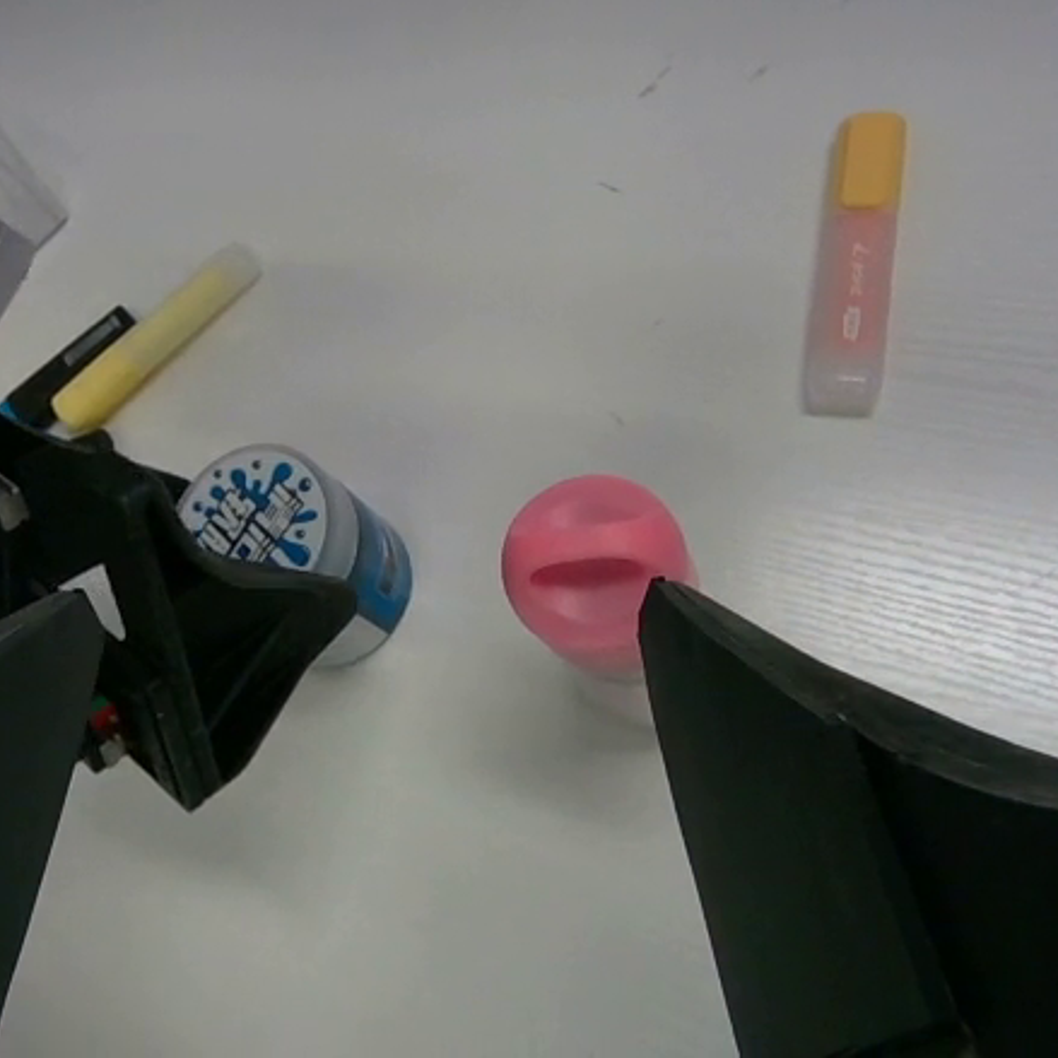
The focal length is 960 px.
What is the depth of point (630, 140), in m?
0.399
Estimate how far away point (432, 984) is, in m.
0.307
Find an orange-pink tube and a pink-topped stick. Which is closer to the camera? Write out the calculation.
Orange-pink tube: at (859, 263), depth ≈ 32.9 cm
Pink-topped stick: at (594, 562), depth ≈ 20.7 cm
Comparison: 20.7 < 32.9
Closer: pink-topped stick
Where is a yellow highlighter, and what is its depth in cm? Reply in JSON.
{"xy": [160, 336], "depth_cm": 44.2}
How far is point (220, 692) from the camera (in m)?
0.256
